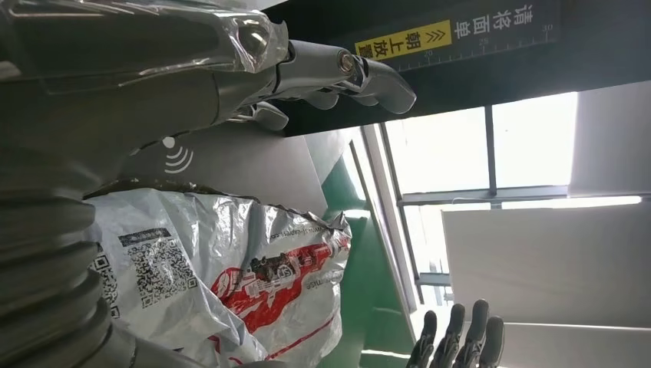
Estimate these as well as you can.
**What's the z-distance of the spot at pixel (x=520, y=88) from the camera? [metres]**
0.263

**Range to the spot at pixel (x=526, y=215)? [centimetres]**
204.6

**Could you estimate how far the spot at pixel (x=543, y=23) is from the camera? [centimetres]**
23.6

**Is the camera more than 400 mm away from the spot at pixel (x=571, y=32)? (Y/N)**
N.

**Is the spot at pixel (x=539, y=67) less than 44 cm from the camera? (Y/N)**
Y.

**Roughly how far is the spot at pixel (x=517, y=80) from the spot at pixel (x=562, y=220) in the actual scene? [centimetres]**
213.6

